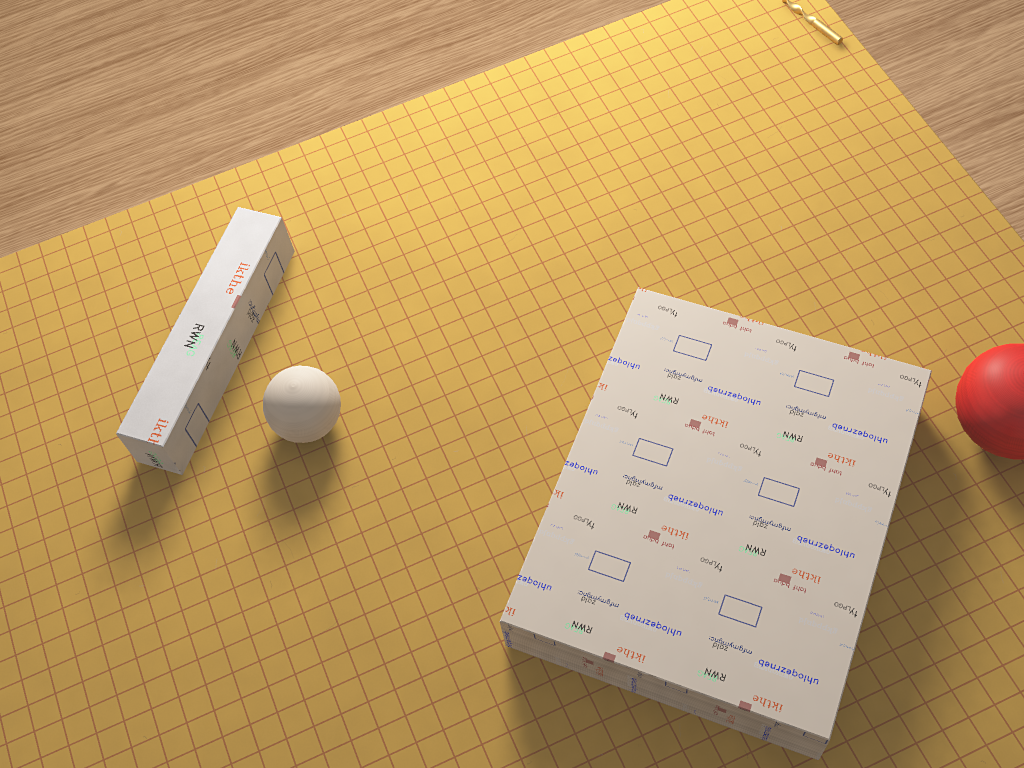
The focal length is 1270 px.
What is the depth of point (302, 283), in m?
0.97
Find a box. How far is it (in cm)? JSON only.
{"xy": [207, 342], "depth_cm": 89.9}
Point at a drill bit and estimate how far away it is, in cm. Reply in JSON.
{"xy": [815, 22], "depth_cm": 105.7}
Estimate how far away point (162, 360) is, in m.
0.89
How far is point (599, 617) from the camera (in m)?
0.77
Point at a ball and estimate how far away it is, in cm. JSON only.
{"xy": [301, 404], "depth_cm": 86.2}
